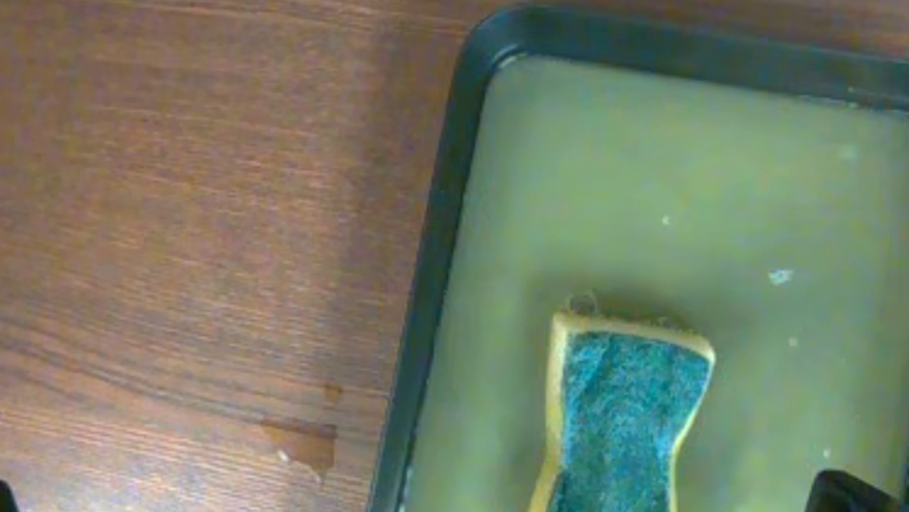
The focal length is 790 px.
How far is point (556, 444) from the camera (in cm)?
28.4
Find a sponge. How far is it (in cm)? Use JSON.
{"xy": [617, 459], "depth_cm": 26.8}
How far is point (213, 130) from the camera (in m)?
0.327
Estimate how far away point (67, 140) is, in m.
0.338
